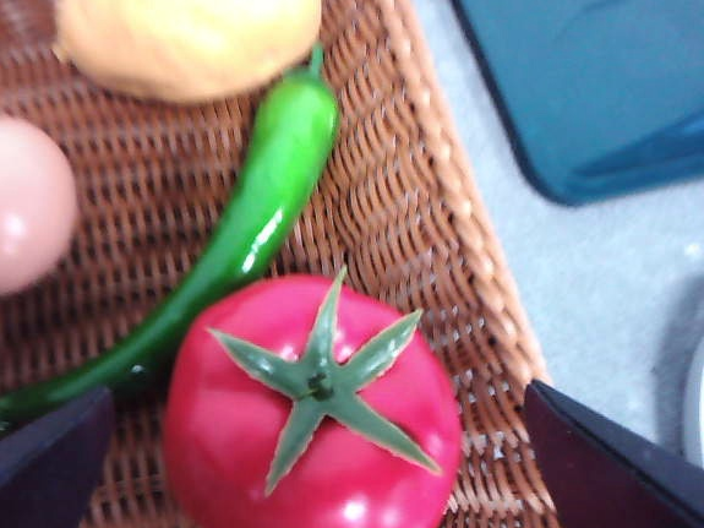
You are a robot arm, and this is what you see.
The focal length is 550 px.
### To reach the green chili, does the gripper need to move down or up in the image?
Up

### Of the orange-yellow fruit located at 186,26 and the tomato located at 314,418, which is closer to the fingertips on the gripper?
The tomato

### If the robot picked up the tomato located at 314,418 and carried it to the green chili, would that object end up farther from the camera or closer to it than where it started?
Farther

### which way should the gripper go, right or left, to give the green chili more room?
Right

